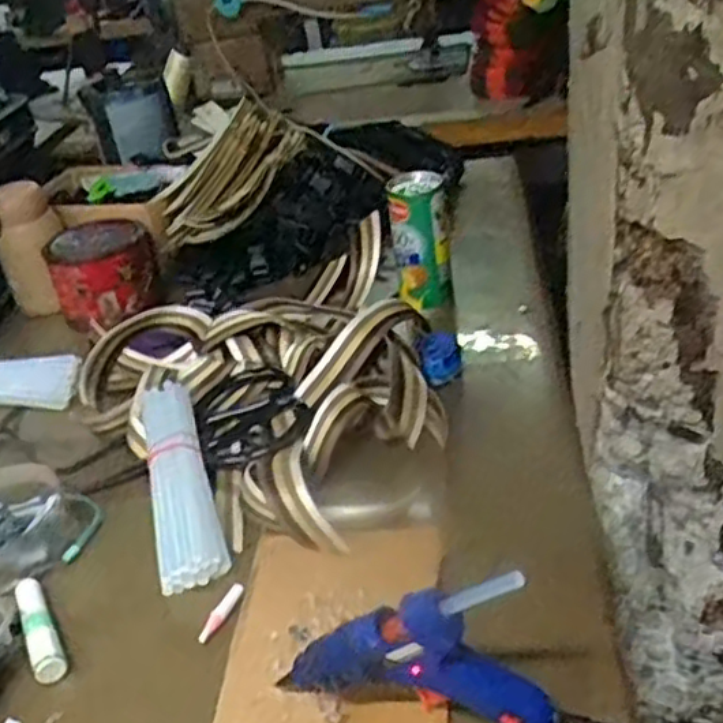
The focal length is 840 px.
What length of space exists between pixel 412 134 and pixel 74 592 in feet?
2.438

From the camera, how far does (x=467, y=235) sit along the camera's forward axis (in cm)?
89.8

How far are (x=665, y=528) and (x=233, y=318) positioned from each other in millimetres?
388

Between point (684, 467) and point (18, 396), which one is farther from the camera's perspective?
point (18, 396)

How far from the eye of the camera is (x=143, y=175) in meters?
0.984

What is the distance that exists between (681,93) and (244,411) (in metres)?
0.430

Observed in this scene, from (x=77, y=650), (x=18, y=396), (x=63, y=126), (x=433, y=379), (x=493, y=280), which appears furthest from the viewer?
(x=63, y=126)

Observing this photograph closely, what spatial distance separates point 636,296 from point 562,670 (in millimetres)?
211

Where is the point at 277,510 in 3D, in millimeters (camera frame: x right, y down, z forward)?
(-56, 100, 561)

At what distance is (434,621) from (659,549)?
0.810ft

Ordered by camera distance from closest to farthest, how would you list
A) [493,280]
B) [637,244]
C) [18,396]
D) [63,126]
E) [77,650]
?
[637,244] → [77,650] → [18,396] → [493,280] → [63,126]

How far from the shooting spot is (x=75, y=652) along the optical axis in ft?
1.706

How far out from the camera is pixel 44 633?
1.689 feet

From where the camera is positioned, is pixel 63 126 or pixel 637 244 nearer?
pixel 637 244

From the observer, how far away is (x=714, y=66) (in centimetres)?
34.2

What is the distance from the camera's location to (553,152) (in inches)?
45.12

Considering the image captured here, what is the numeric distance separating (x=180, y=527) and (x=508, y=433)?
0.825ft

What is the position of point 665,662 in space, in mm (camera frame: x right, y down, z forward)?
(206, 205, 573)

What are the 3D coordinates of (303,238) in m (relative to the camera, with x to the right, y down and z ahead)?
(-0.063, -0.134, 0.903)

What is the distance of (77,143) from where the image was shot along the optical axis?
4.317ft

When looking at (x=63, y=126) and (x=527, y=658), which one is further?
(x=63, y=126)

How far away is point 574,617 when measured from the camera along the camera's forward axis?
49.2 cm

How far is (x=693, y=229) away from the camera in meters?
0.382
